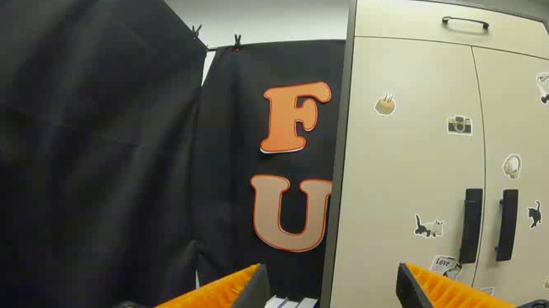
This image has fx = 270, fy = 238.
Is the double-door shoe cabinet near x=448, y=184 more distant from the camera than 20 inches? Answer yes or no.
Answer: No
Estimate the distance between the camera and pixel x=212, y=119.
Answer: 41.6 inches
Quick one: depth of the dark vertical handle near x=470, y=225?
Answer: 12.6 inches
